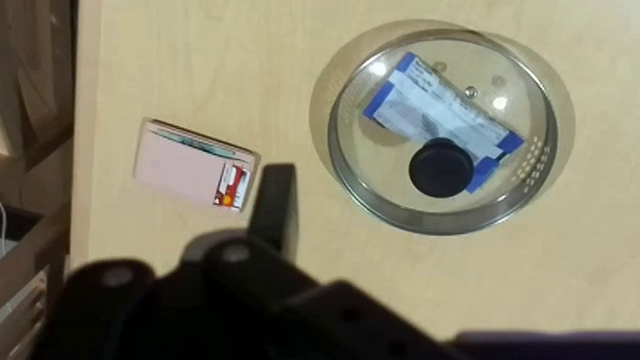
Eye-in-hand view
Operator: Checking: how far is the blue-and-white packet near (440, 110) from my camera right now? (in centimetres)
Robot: Roughly 59.1 centimeters.
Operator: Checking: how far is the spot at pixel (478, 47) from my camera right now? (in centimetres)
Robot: Roughly 57.3 centimeters.
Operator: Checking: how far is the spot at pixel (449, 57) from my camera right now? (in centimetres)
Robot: Roughly 58.1 centimeters.
